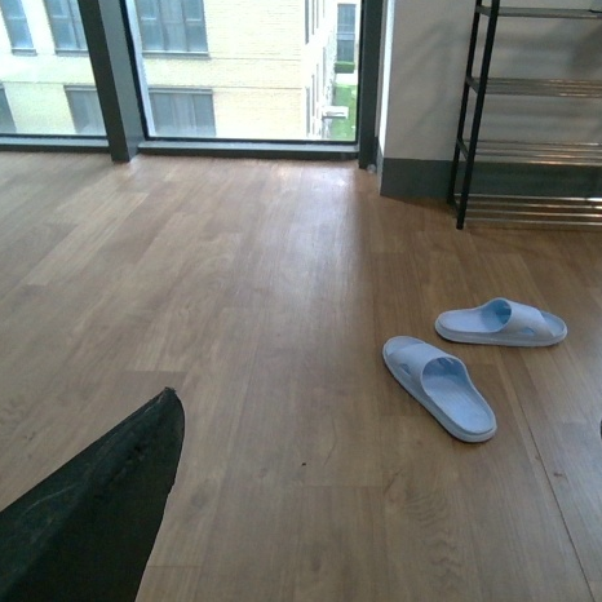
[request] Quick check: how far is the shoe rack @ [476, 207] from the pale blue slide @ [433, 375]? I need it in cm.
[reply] 82.3
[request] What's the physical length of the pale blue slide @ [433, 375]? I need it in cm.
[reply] 23.3
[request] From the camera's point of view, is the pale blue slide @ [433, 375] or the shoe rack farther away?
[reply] shoe rack
